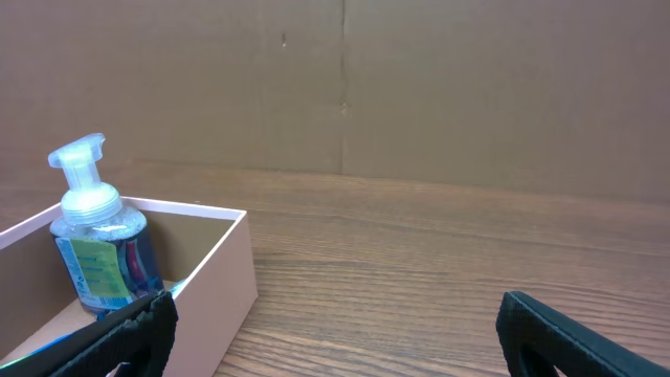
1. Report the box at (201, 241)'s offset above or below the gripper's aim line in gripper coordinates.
down 4.7 inches
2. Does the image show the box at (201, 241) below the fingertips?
no
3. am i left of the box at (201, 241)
no
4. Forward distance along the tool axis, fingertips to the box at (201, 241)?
8.4 inches
